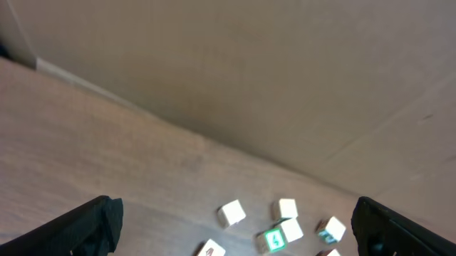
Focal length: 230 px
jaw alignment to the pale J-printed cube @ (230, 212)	right: 0 in, then down: 8 in
